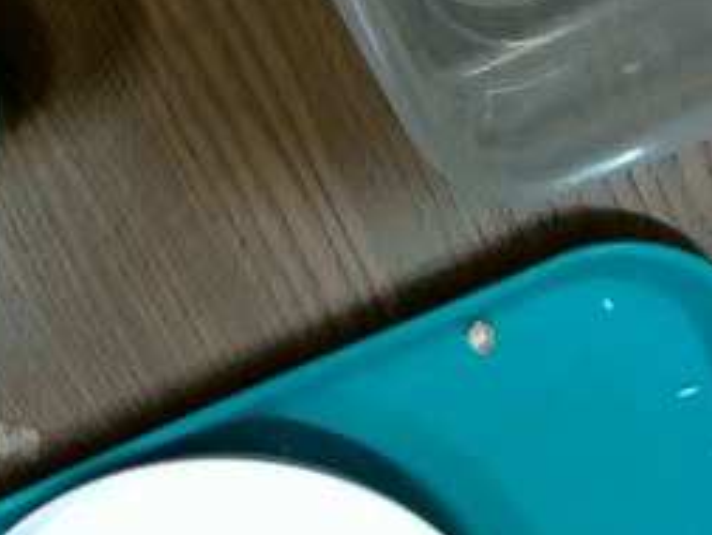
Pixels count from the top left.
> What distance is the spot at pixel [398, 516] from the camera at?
270 millimeters
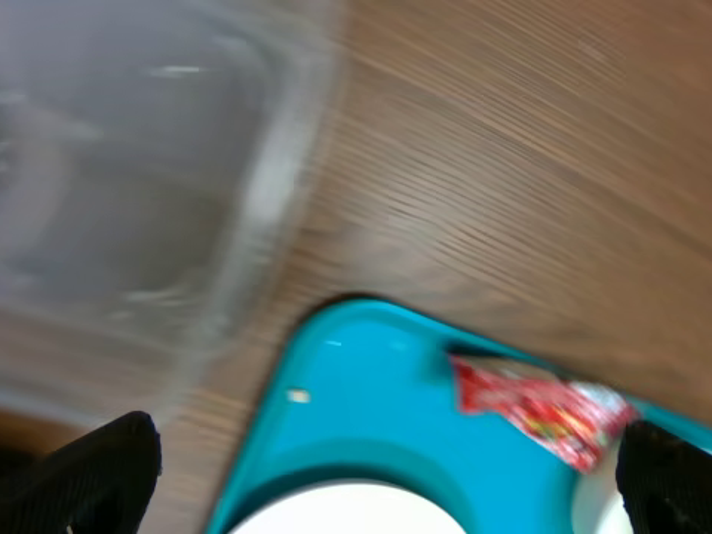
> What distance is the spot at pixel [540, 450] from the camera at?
324 millimeters
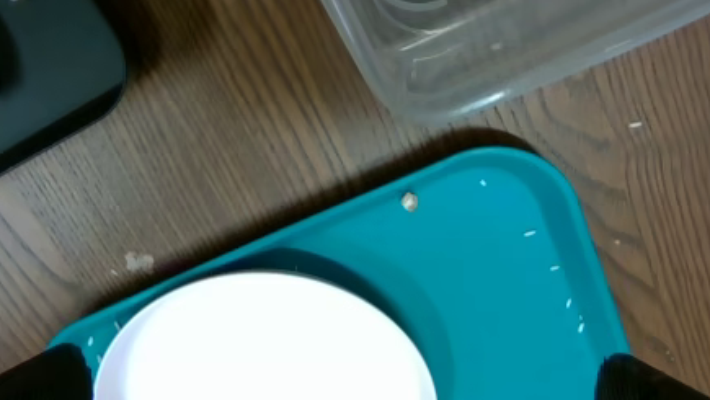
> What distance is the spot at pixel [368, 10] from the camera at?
238 millimeters
